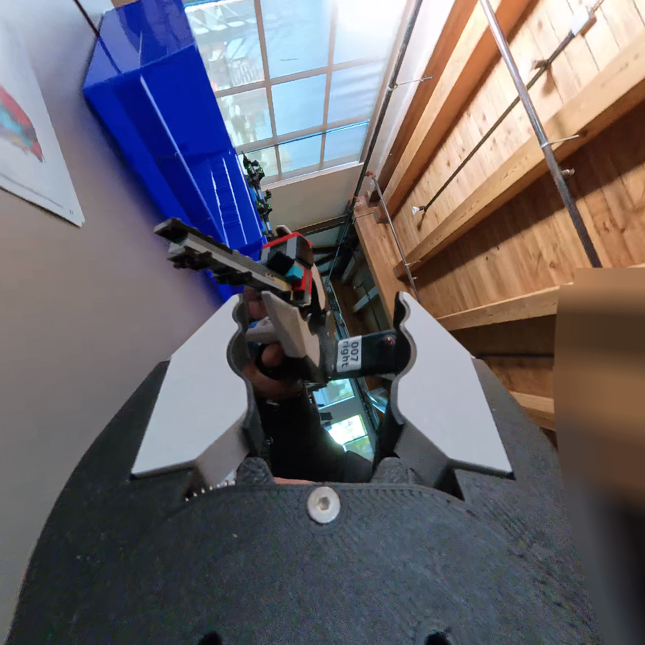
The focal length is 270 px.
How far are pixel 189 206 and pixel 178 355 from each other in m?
0.29

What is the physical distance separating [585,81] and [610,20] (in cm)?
29.9

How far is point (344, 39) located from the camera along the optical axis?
2654 mm

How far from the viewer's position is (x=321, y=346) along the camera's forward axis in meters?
0.26

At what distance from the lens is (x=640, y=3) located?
1.63 meters

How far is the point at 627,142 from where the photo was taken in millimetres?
1851

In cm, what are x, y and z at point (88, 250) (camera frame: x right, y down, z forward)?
(-14.9, -4.6, 17.3)

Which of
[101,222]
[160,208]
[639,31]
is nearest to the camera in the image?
[101,222]

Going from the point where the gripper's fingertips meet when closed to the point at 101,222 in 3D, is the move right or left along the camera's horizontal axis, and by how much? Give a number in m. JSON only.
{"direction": "left", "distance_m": 0.161}

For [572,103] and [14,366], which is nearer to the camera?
[14,366]

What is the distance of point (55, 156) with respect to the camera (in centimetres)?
17.0

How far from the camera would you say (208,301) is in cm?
39.9

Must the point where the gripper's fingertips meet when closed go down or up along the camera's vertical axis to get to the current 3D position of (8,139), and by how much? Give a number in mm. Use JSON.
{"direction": "up", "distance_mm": 77}

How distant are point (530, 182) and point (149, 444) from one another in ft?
11.14

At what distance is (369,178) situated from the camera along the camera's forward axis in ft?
16.23

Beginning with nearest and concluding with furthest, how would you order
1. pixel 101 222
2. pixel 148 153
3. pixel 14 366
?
pixel 14 366
pixel 101 222
pixel 148 153

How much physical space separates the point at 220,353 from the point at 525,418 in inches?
3.59

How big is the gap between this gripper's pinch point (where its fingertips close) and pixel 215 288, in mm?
371

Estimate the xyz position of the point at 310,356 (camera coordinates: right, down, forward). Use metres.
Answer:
(-0.010, 0.027, 0.212)

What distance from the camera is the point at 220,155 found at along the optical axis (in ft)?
1.70

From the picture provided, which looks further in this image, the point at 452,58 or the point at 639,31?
the point at 452,58

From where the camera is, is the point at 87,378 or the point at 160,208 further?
the point at 160,208

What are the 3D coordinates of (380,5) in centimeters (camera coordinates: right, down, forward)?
(52.4, -286.7, 244.8)

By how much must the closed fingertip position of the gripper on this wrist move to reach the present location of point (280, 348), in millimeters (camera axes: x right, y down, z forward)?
(-36, 38, 75)

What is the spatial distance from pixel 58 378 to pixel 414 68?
166.67 inches

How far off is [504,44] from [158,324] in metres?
2.96

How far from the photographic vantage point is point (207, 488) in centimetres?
6.5
